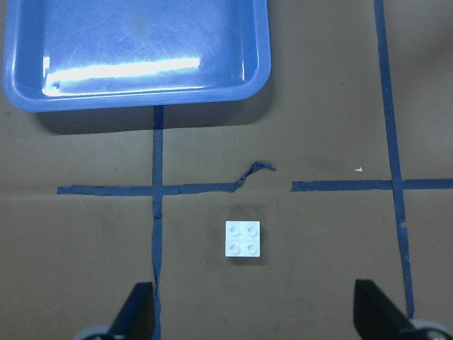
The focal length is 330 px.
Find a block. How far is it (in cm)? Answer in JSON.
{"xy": [241, 233], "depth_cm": 30.2}
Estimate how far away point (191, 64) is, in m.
0.349
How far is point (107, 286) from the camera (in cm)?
31.5
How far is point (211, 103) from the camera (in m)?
0.341
